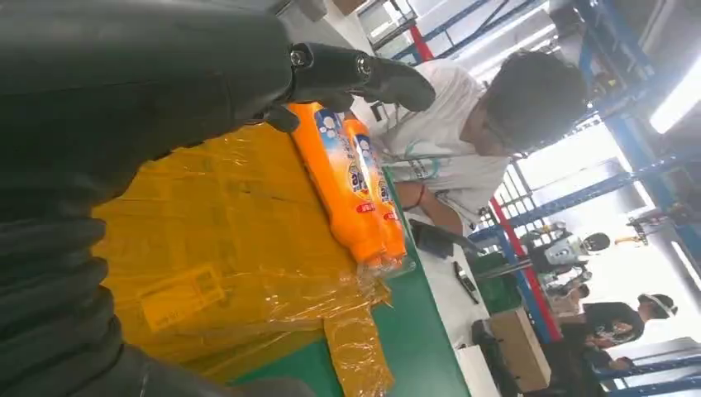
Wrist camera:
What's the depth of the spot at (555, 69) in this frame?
The camera is 29.6 in from the spot at (555, 69).
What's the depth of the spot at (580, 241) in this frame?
The camera is 101.5 in from the spot at (580, 241).
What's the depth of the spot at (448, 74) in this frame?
The camera is 37.5 in from the spot at (448, 74).
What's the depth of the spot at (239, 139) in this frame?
The camera is 17.4 in from the spot at (239, 139).
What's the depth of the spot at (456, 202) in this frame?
The camera is 42.1 in from the spot at (456, 202).
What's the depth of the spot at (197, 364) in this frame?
The camera is 11.1 in from the spot at (197, 364).
